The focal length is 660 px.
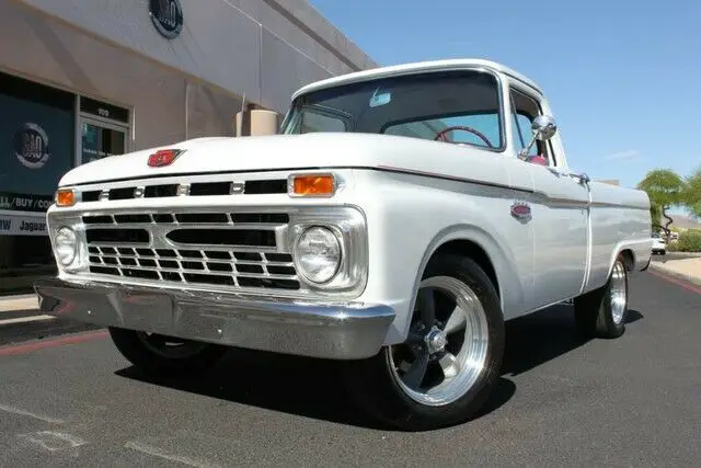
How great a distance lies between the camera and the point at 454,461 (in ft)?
9.53

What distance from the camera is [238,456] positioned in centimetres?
294

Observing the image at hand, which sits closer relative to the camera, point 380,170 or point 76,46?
point 380,170

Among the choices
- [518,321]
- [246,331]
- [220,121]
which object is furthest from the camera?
[220,121]

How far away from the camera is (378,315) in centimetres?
268

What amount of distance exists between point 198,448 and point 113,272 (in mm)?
1127

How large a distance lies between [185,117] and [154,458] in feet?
30.1

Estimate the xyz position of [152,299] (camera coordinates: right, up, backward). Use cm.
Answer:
(-93, -31, -308)

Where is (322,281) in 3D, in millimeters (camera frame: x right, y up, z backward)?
(-120, -202, -2820)

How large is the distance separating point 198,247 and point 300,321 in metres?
0.74

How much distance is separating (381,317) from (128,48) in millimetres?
7908

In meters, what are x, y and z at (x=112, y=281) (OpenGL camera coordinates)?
(-1.28, -0.25, -3.54)

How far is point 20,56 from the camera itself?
27.5 feet

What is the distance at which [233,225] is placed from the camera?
3004mm

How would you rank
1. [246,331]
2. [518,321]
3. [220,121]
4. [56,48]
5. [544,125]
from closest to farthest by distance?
[246,331]
[544,125]
[518,321]
[56,48]
[220,121]

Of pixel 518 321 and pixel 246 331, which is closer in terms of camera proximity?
pixel 246 331

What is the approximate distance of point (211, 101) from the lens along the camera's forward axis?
11797 millimetres

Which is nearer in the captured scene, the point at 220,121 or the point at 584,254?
the point at 584,254

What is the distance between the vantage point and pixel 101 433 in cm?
325

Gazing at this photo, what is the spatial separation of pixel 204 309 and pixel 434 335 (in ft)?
3.88

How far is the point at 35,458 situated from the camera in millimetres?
2910

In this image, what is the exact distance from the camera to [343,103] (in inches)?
189

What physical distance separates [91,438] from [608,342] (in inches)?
181
